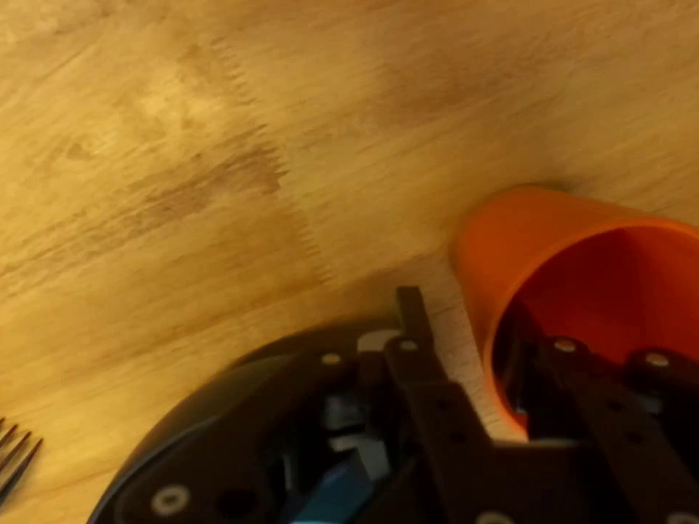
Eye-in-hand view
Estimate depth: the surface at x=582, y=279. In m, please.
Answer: Roughly 0.223 meters
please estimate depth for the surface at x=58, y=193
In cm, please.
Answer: Roughly 20.0 centimeters
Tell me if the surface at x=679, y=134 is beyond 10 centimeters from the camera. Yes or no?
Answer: Yes
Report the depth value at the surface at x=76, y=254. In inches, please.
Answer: Roughly 8.2 inches
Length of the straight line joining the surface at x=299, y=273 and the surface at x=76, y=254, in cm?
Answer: Roughly 8.7 centimeters
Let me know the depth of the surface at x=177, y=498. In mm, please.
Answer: Roughly 81 millimeters
